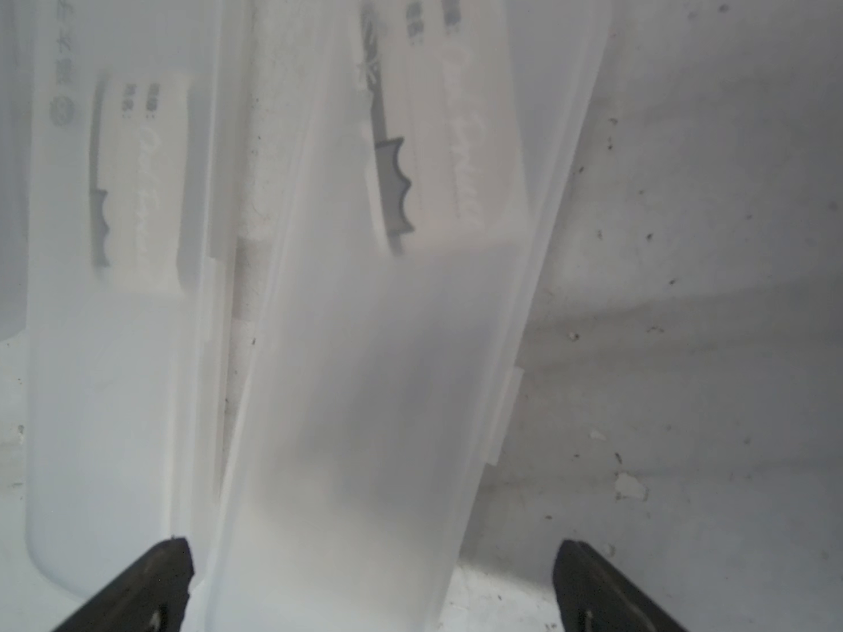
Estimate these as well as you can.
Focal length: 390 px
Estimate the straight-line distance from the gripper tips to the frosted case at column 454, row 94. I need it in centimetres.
12.0 cm
